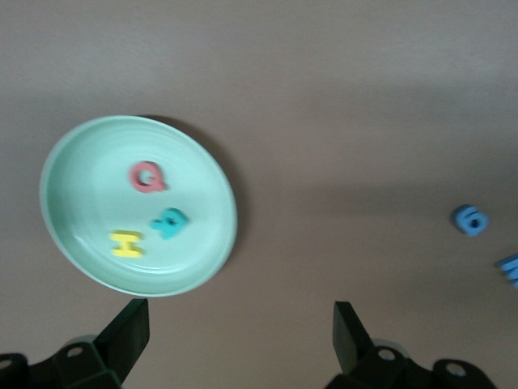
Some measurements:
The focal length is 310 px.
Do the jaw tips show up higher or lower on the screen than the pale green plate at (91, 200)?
lower
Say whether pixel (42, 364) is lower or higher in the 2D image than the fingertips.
lower
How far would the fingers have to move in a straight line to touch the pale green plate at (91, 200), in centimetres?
~26 cm
